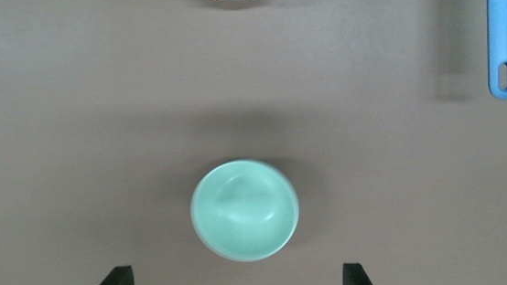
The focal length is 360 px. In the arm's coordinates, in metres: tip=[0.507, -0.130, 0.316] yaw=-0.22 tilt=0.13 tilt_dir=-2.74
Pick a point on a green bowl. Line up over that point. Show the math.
Green bowl: at (244, 204)
Where the gripper would land: (277, 139)
Offset right in the image: about -0.046 m
Offset up in the image: about -0.090 m
Image right, in the arm's axes = (cos(yaw), sin(yaw)) = (cos(-0.22), sin(-0.22)) = (0.976, -0.218)
Image up, in the arm's axes = (-sin(yaw), cos(yaw)) = (0.218, 0.976)
Move = offset right * image right + offset up * image up = -0.046 * (0.976, -0.218) + (-0.090) * (0.218, 0.976) = (-0.065, -0.078) m
New position = tip + move = (0.507, -0.130) + (-0.065, -0.078) = (0.442, -0.208) m
Length of the move = sqrt((-0.065)^2 + (-0.078)^2) = 0.102 m
Lined up already (within 0.02 m)? 0.102 >= 0.02, so no
